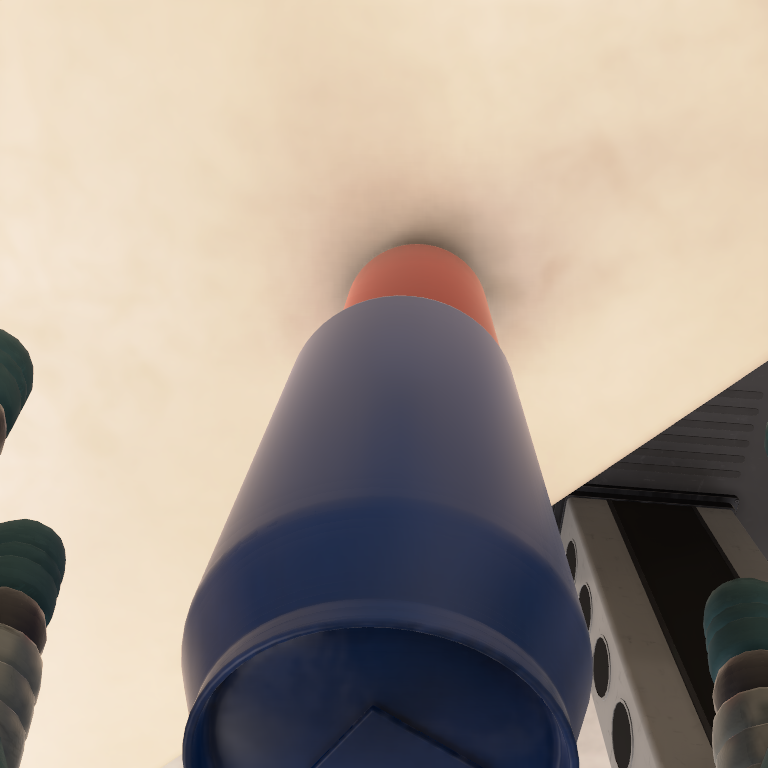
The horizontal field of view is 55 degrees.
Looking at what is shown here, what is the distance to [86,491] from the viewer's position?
0.36 m

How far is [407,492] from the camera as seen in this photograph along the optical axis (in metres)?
0.10

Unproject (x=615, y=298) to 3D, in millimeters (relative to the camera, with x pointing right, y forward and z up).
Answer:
(97, 310, 36)

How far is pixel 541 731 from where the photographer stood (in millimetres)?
89

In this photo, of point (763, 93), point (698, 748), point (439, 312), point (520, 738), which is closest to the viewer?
point (520, 738)

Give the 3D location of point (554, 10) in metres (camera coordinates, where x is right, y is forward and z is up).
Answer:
(0.062, 0.269, 0.136)

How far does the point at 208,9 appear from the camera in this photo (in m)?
0.27

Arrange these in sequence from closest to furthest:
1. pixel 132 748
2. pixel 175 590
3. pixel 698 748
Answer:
1. pixel 175 590
2. pixel 132 748
3. pixel 698 748

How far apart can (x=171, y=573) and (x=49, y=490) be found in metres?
0.07

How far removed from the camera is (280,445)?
0.12 meters

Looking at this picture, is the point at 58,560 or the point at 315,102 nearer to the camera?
the point at 58,560

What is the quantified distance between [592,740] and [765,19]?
1485 millimetres

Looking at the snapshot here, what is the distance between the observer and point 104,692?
0.41 metres

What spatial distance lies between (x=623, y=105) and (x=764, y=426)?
752 millimetres

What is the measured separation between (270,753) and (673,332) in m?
0.27

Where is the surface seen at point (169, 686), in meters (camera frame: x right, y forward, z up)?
(-0.119, 0.408, -0.167)

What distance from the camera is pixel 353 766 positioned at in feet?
0.30

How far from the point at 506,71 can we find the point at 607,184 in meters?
0.06

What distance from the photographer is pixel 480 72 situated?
27.8 cm

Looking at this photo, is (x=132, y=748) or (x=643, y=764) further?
(x=643, y=764)

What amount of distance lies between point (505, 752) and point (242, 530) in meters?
0.04

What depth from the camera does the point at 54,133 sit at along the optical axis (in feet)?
0.96
